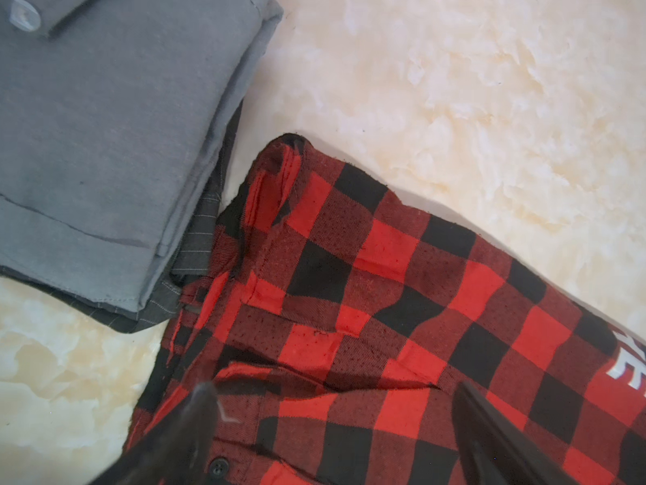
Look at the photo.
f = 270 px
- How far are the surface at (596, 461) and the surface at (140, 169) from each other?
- Estimated: 0.403 metres.
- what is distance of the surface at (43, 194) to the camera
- Roughly 0.145 metres.
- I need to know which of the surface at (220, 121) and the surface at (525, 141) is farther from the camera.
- The surface at (525, 141) is more distant.
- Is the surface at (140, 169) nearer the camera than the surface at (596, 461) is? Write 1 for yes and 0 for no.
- 1
